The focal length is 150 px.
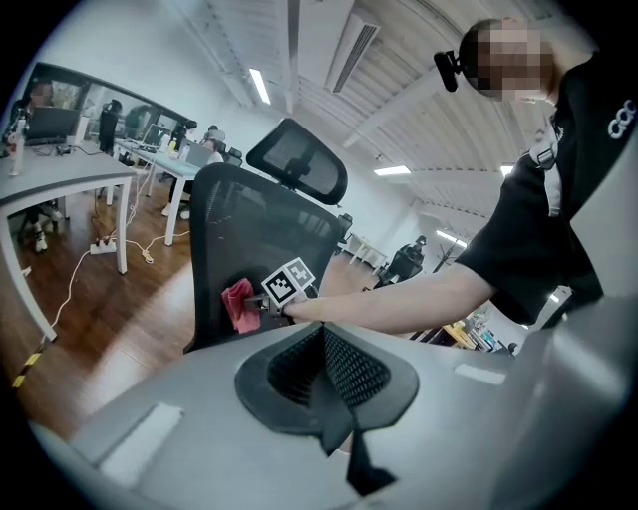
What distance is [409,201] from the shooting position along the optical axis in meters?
4.292

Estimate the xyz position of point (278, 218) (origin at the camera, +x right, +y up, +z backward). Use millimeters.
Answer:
(-119, 92, -403)

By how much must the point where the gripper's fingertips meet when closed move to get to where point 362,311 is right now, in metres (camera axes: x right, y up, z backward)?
(0.069, -0.059, -0.159)

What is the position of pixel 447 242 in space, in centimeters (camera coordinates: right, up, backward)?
(377.6, 27.7, -378.3)

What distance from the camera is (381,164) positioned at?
12.576 ft

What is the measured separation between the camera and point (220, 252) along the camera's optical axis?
31.7 centimetres

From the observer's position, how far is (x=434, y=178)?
8.610ft

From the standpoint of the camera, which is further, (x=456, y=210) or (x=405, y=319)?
(x=456, y=210)

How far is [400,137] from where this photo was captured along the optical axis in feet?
7.749

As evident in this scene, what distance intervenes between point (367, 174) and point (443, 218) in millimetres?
2580

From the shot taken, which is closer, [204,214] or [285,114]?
[204,214]

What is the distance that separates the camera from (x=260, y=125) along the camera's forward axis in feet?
10.353

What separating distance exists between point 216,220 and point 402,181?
177.13 inches

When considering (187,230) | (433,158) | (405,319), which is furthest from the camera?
(433,158)

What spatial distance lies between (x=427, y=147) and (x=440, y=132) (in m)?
0.579

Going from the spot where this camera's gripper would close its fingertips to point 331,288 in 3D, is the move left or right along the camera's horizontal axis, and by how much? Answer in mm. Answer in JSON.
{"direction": "right", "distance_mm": 152}

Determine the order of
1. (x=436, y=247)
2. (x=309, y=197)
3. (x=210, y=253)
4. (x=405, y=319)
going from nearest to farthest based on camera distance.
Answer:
(x=405, y=319), (x=210, y=253), (x=309, y=197), (x=436, y=247)

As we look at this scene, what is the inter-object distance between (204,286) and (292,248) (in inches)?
10.30

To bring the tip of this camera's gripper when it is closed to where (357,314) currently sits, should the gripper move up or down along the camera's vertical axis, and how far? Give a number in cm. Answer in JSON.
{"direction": "down", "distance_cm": 6.5}

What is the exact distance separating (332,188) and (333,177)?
1.45 inches

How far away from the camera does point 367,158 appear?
12.388 ft

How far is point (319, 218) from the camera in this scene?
1.657ft

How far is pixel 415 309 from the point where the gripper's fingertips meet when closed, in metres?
0.211

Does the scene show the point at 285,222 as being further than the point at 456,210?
No

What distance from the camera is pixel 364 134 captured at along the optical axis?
266.2cm

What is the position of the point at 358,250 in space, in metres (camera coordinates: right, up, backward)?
(1.072, 0.036, -4.332)

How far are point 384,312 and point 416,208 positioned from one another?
207.86 inches
